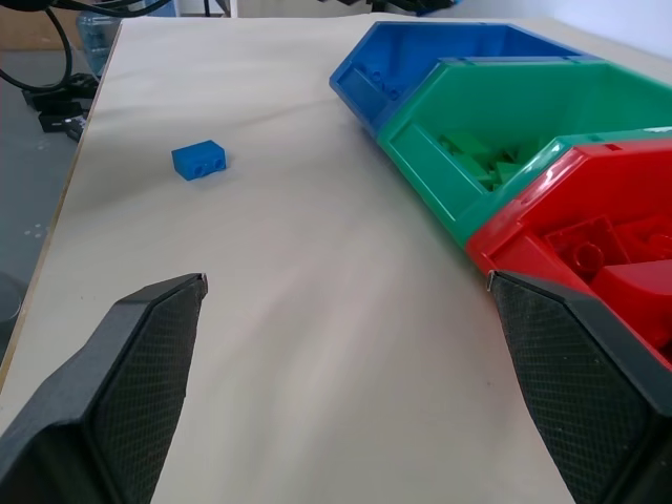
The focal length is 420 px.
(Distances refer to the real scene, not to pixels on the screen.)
If I drew a straight line from the spot at pixel (515, 147) to the spot at pixel (154, 351), how long would it be? Roughly is fine. Say it as you would aloud. thirty centimetres
If I drew a straight line from the spot at pixel (151, 208) to the spot at pixel (286, 462), how long would it be? Roughly is fine. Say it as you would aloud. seventeen centimetres
If I drew a straight line from the spot at pixel (635, 147) to the spot at pixel (601, 187), how long would it be? Roughly is fine. Say it as you would aloud. two centimetres
how far away is the spot at pixel (286, 462) from the camera in this shot
Roughly is fine. Say it as you would aloud. fourteen centimetres
For this image, determine the depth of the spot at pixel (515, 147). Roughly is fine. Say it as you would aloud. thirty-one centimetres
Depth reading at the spot at pixel (151, 208)? Roughly is fine. Say it as you would aloud. twenty-five centimetres
Camera distance of the spot at pixel (635, 147)? Roughly is fine. Say it as you would aloud. eighteen centimetres
How do the spot at pixel (154, 351) and the spot at pixel (601, 187) compare, which is closer to the camera? the spot at pixel (154, 351)
